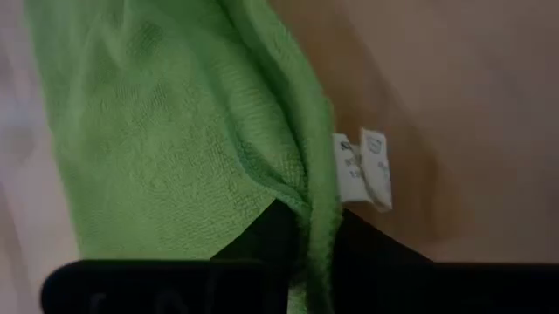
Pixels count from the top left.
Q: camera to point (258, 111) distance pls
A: 10.9 centimeters
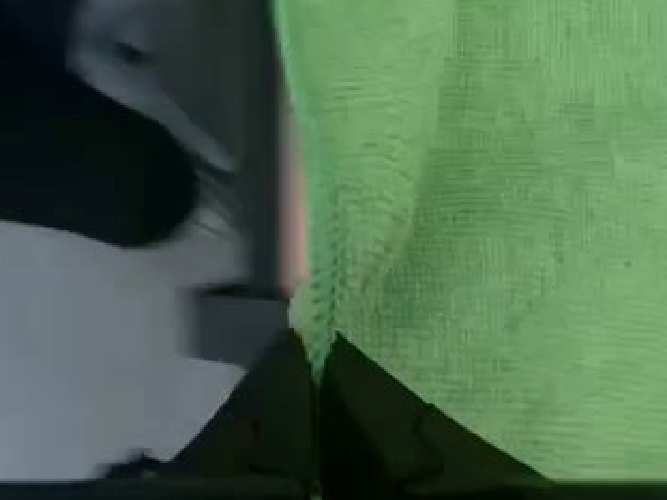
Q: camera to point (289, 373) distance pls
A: 8.6 centimeters
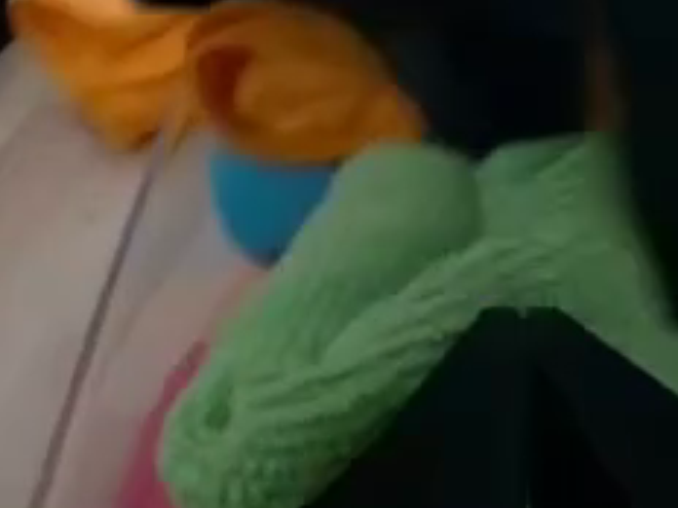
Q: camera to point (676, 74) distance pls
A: 12.3 centimeters
